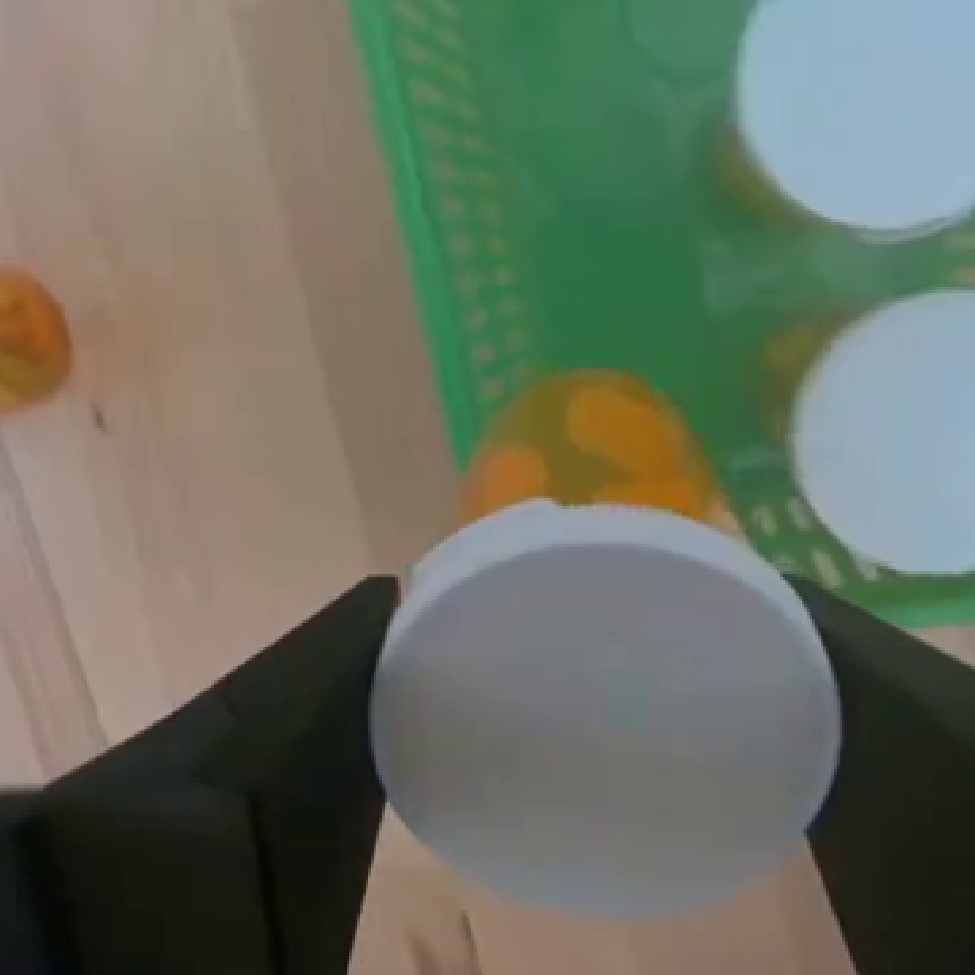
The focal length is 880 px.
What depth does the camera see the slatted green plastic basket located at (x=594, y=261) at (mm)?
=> It's 203 mm away.
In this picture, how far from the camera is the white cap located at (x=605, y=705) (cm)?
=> Its depth is about 7.9 cm.
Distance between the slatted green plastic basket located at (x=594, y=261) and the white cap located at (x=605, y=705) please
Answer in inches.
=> ~5.7 in
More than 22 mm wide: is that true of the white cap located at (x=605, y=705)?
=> yes
